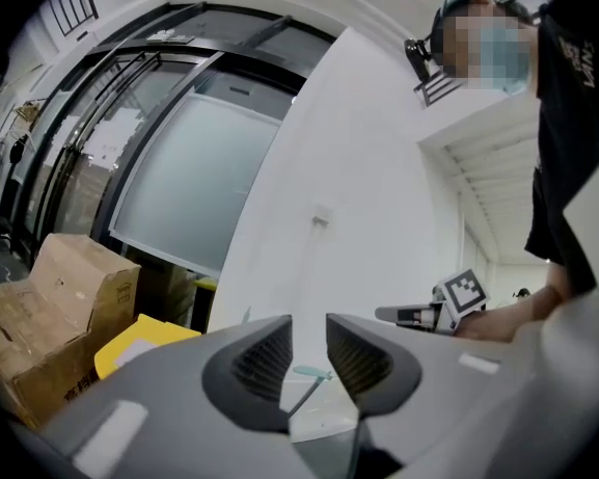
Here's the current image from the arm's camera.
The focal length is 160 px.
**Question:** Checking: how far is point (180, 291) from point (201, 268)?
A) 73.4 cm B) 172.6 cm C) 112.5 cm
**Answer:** A

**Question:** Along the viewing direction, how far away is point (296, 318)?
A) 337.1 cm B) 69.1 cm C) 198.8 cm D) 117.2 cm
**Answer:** B

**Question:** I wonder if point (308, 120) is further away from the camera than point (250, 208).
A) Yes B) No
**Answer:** A

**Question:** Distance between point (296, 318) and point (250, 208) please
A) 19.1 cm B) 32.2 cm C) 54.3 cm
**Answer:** C

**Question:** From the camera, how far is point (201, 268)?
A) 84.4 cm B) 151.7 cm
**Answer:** A

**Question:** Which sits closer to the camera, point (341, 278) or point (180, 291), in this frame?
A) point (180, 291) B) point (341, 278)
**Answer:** B

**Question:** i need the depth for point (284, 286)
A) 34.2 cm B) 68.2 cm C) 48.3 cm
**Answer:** B

